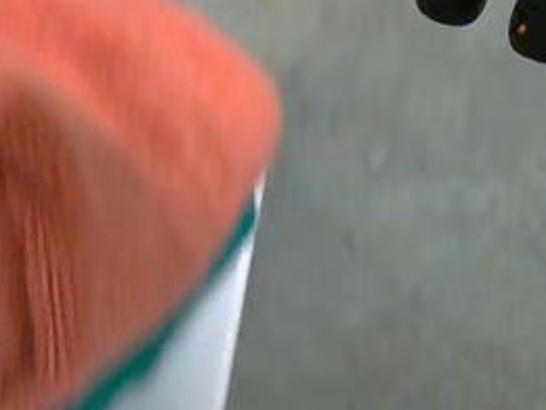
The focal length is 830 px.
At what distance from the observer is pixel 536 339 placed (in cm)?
76.5

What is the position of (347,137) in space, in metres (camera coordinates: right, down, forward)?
(0.059, -0.054, 0.681)

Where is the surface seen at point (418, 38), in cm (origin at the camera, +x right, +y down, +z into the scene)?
(10.8, -12.4, 63.8)

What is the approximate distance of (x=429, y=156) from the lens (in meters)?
0.684

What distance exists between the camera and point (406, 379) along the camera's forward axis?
0.800 m

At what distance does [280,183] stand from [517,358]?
28.1 centimetres

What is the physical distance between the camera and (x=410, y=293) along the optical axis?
2.464 feet

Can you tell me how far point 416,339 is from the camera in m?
0.776

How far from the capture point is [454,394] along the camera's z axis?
805mm

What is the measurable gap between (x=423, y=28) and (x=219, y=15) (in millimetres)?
153

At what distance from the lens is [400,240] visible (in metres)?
0.724

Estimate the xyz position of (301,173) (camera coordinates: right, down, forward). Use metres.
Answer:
(0.023, -0.026, 0.699)

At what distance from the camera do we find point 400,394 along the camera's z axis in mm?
810

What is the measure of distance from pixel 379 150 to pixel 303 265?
0.425 ft

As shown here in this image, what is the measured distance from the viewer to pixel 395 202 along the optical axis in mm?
707
